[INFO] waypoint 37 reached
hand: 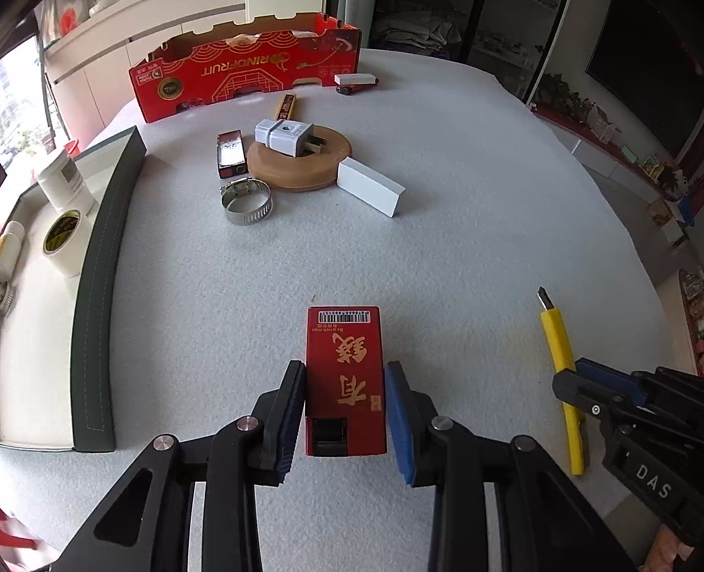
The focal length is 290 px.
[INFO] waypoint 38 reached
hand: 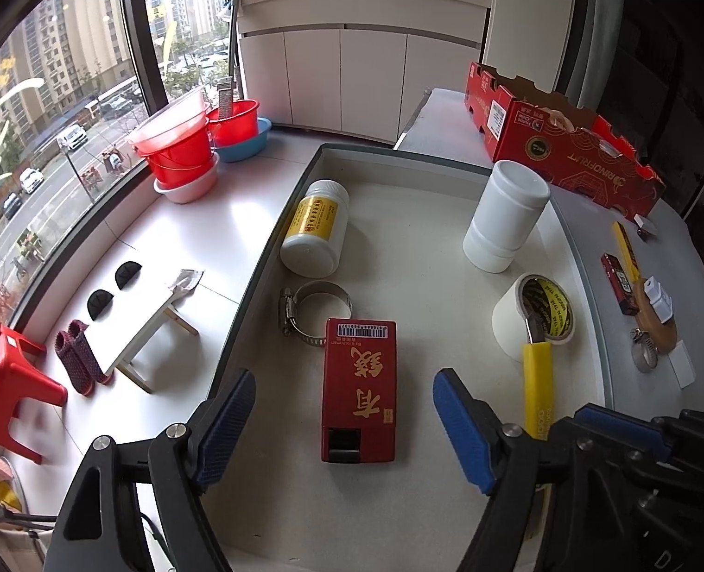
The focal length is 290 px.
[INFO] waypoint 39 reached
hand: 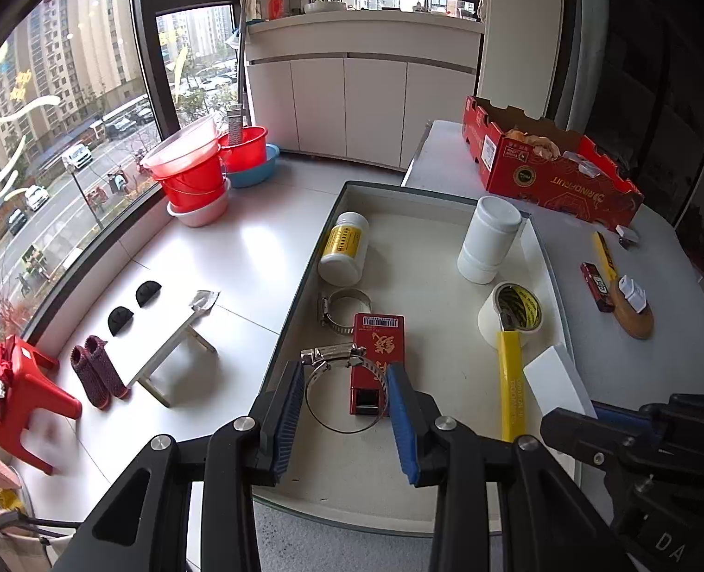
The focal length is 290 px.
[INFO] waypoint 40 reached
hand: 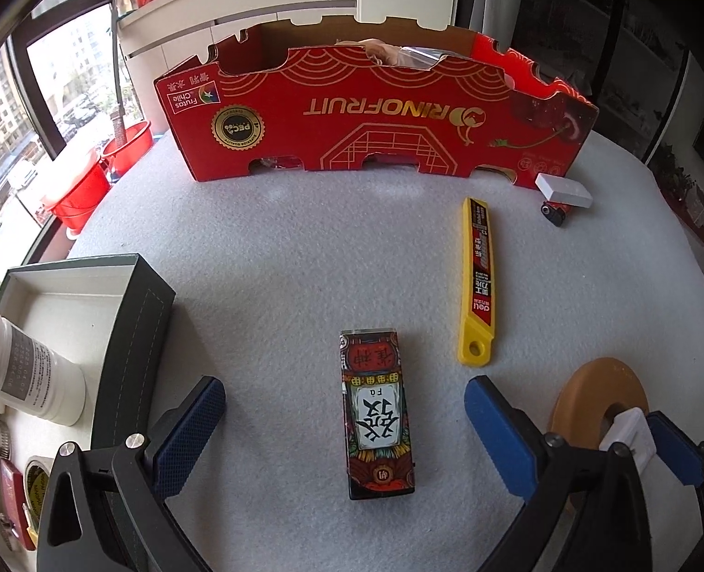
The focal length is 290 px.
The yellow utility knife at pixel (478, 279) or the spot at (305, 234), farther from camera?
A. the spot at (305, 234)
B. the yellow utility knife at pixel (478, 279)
A
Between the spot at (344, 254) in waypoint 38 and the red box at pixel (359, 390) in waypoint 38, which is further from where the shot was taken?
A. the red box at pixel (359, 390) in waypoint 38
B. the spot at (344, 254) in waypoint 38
B
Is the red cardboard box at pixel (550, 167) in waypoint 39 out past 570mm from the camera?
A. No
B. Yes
A
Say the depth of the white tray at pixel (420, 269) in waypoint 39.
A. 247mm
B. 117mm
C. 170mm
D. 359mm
A
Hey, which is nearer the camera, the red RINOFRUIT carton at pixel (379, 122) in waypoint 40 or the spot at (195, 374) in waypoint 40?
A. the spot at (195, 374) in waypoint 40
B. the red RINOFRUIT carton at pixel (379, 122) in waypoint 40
A
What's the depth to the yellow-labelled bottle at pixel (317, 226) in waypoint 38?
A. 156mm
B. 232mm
A
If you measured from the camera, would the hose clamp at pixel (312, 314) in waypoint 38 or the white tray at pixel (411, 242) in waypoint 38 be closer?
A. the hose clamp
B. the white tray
A
